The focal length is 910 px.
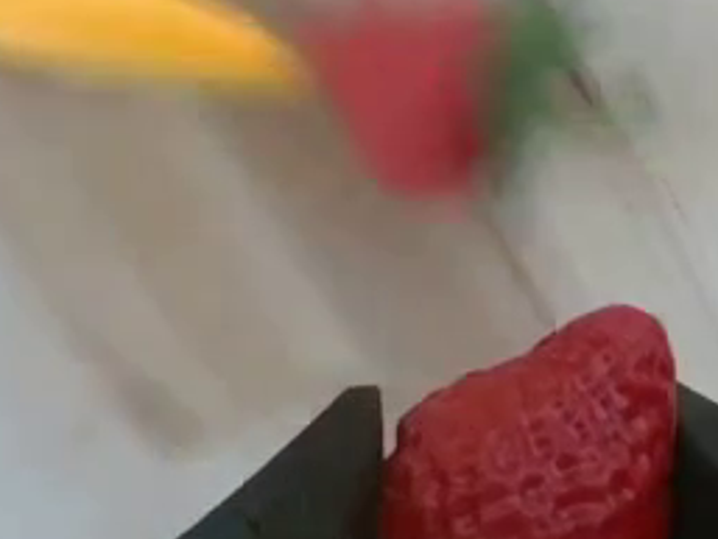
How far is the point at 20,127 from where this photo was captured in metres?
0.161

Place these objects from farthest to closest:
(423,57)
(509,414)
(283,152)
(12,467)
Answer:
(12,467) > (283,152) > (423,57) > (509,414)

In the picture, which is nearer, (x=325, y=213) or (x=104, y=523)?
(x=325, y=213)

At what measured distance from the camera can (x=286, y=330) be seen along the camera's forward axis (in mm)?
170

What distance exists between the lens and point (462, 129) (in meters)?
0.134

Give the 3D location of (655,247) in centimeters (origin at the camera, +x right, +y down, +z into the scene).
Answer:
(5.4, -0.4, 16.2)

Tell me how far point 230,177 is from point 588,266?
0.218 ft

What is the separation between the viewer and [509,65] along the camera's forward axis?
0.469 ft

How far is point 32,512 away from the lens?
184 millimetres

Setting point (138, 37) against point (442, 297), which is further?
point (442, 297)

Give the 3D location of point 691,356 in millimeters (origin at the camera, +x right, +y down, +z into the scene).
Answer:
(63, 16, 168)

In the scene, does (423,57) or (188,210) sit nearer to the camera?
(423,57)

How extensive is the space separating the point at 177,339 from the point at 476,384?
9.0 cm

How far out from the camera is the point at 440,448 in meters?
0.089

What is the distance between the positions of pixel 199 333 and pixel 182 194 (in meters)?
0.027

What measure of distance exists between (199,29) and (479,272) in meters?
0.064

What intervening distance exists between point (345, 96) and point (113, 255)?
0.178 ft

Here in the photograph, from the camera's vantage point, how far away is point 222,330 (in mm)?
171

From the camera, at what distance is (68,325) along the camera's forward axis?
172mm

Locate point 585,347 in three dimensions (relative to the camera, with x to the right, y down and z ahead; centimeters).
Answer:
(2.3, 0.8, 9.2)

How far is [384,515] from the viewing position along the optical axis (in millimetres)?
90

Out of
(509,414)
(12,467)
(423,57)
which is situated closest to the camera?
(509,414)

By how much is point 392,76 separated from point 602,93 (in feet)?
0.137
